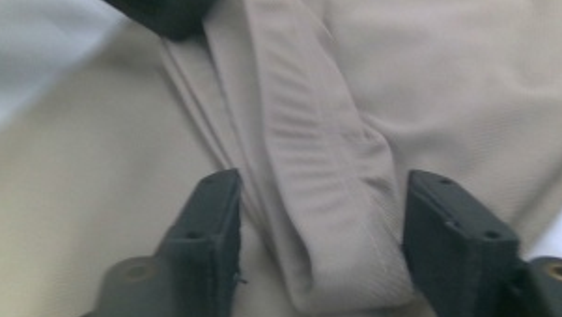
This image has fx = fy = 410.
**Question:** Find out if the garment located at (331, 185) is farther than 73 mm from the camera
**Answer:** Yep.

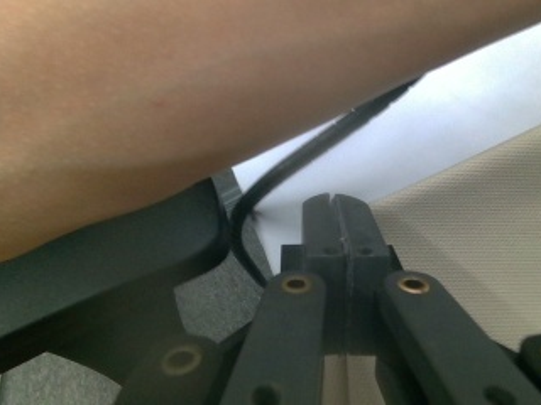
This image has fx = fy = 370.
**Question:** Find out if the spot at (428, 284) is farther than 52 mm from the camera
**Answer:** Yep.

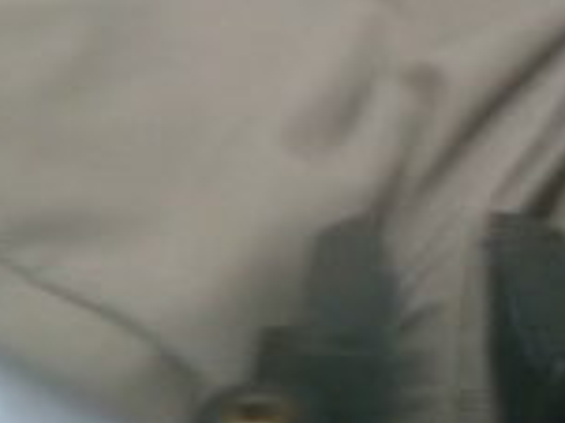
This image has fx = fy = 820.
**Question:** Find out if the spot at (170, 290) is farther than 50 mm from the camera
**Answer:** Yep.

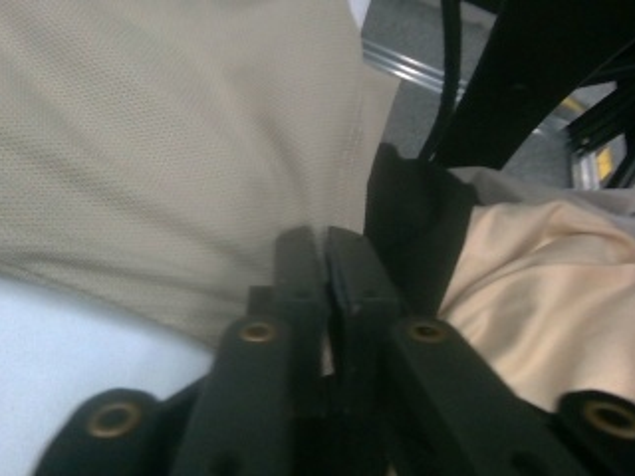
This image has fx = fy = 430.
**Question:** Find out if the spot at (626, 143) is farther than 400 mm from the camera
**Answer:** Yep.

